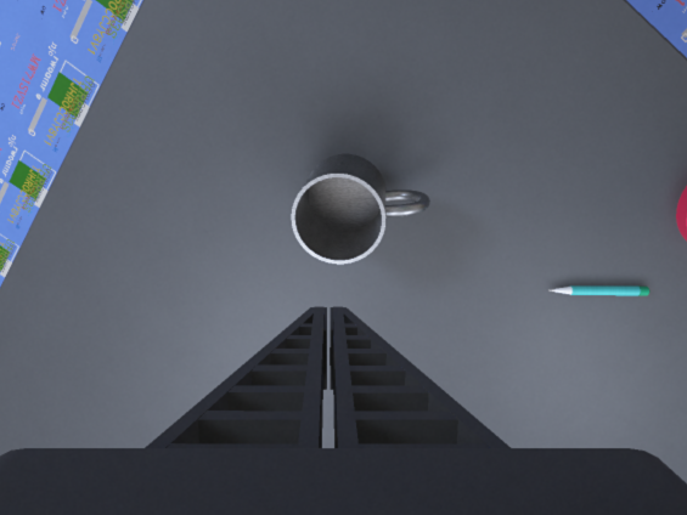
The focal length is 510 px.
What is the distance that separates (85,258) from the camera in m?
0.524

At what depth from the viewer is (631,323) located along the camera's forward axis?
1.643 feet

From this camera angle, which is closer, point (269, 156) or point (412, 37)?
point (412, 37)

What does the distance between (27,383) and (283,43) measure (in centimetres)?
49.7

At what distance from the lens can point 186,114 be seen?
45.9cm

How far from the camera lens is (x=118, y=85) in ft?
1.488

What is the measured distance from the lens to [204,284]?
20.63 inches

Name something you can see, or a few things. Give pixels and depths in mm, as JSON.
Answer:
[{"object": "mug", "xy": [348, 209], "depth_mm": 476}, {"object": "pen", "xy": [602, 290], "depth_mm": 481}]

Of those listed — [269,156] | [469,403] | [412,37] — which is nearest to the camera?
[412,37]

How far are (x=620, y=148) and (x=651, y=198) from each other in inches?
2.17

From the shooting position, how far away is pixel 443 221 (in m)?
0.477

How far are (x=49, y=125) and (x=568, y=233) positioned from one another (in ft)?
4.234

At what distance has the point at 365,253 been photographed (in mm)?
412

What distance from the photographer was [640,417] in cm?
54.1

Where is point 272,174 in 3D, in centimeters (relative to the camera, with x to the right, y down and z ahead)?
(-6.6, -7.8, 47.3)

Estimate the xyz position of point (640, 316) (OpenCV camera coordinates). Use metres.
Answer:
(0.287, 0.057, 0.497)

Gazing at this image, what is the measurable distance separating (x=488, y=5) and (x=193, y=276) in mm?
365
